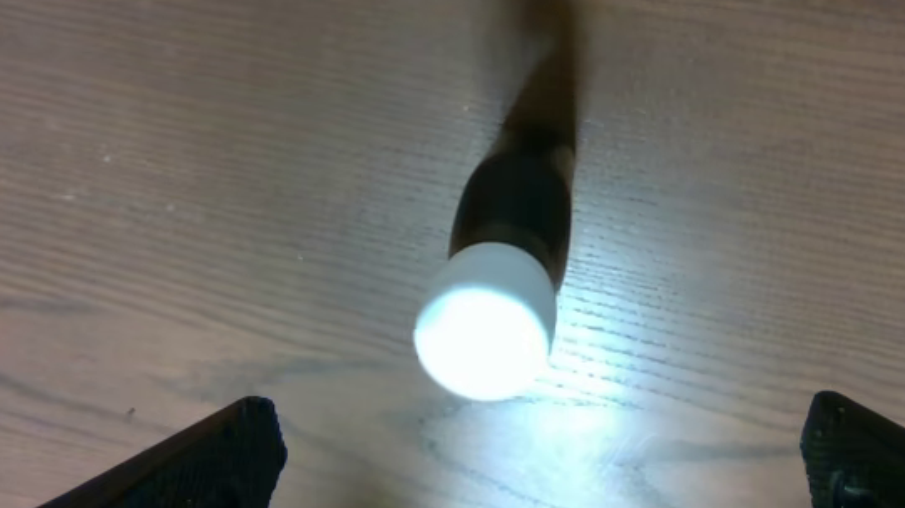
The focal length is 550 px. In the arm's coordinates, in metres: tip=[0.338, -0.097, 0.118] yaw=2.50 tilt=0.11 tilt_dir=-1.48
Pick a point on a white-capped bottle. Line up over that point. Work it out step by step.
White-capped bottle: pixel (490, 289)
Spot straight below the gripper: (533, 354)
Offset right in the image ≈ -0.009 m
Offset up in the image ≈ 0.013 m
Image right, in the arm's axes = (cos(yaw), sin(yaw)) = (cos(2.50), sin(2.50)) = (-0.801, 0.598)
Image up, in the arm's axes = (-sin(yaw), cos(yaw)) = (-0.598, -0.801)
Move = offset right * image right + offset up * image up = -0.009 * (-0.801, 0.598) + 0.013 * (-0.598, -0.801) = (-0.001, -0.016) m
Target = tip + move = (0.338, -0.097) + (-0.001, -0.016) = (0.337, -0.113) m
Length of the move = sqrt((-0.001)^2 + (-0.016)^2) = 0.016 m
Lined up already (within 0.02 m)? 0.016 < 0.02, so yes
